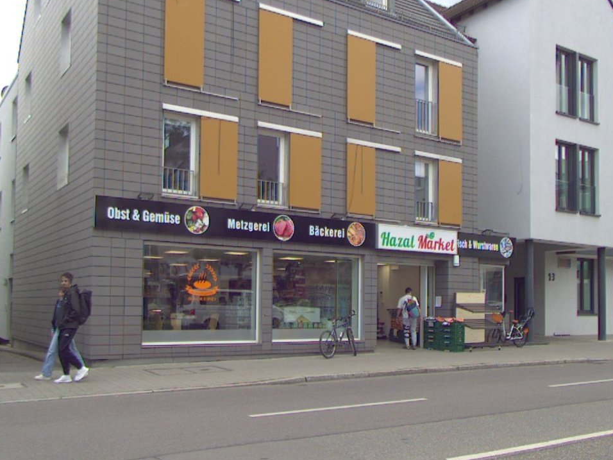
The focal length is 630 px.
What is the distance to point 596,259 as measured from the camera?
23999 mm

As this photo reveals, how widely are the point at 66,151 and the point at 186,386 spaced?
7.33 m

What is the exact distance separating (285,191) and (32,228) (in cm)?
764

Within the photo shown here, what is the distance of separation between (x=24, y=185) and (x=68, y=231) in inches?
268

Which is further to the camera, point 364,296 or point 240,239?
point 364,296

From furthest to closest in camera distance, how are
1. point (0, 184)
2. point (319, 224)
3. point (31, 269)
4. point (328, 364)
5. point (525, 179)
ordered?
point (0, 184) → point (525, 179) → point (31, 269) → point (319, 224) → point (328, 364)

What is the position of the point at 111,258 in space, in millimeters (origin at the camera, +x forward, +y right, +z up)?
(13191, -4145, -575)

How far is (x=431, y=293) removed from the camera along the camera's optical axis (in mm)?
19132

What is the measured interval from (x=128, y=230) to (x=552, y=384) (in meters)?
8.78

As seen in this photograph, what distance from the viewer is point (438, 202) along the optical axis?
18.8 meters

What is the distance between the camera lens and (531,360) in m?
15.5

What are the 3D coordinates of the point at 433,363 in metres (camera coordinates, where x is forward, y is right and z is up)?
(13.81, 2.76, -2.81)

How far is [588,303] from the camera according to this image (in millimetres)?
27696

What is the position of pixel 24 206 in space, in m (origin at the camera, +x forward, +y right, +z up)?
(18.95, -8.61, 0.69)

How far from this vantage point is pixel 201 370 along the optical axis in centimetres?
1206

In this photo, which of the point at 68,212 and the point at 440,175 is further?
the point at 440,175

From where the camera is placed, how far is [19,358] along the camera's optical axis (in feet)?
47.3

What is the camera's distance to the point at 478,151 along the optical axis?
23.1 metres

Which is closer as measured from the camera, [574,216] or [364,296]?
[364,296]

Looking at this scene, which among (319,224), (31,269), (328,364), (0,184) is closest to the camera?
(328,364)

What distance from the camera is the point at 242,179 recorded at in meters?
15.1

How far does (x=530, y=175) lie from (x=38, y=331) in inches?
628

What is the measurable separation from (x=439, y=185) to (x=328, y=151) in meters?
4.00
